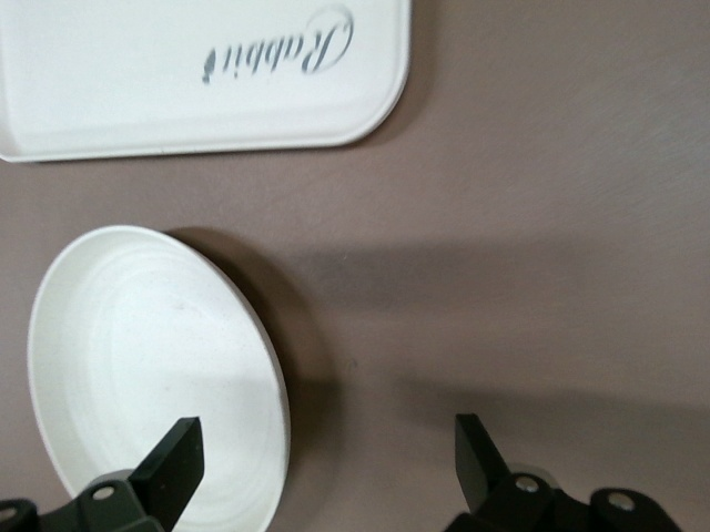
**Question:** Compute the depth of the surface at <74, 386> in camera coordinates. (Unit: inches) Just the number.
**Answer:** 11.4

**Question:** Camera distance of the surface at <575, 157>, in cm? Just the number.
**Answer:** 16.2

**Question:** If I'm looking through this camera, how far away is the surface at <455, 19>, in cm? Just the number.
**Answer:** 17.3

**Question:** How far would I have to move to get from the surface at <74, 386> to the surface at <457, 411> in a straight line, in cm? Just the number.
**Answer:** 25.8

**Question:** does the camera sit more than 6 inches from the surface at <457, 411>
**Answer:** Yes

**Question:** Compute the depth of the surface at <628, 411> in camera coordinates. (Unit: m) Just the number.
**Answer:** 0.164

